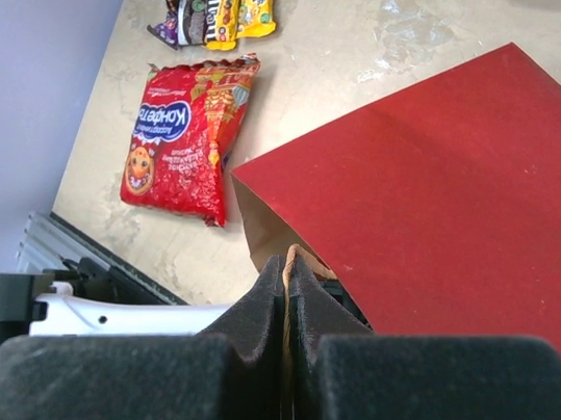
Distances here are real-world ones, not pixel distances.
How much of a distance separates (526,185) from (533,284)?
0.078 m

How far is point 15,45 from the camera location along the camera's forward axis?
2.260 feet

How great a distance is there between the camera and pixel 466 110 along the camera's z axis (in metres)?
0.307

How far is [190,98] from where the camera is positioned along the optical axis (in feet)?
1.866

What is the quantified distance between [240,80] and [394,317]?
0.431 m

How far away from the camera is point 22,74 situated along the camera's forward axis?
71.1 cm

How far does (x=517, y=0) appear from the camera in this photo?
0.422 m

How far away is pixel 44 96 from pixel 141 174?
0.317 metres

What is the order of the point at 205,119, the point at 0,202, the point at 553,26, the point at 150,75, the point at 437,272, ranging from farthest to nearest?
1. the point at 0,202
2. the point at 150,75
3. the point at 205,119
4. the point at 553,26
5. the point at 437,272

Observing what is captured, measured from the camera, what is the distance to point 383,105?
30.5 cm

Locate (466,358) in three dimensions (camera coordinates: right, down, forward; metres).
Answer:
(0.015, 0.012, 0.033)

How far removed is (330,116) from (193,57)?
0.276 metres

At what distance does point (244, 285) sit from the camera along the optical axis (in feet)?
1.802

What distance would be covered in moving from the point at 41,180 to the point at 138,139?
1.072 feet

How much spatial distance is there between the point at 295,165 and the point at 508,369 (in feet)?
0.719

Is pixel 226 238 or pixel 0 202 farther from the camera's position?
pixel 0 202

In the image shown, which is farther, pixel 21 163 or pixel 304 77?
pixel 21 163

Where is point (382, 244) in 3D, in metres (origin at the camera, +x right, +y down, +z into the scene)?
(0.055, 0.019, 0.218)

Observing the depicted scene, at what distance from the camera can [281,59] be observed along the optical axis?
567mm

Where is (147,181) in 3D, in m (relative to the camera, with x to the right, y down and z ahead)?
(-0.190, -0.041, 0.588)

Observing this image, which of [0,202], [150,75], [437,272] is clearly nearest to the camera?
[437,272]

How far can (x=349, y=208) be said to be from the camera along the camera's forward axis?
230 mm

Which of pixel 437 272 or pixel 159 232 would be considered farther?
pixel 159 232
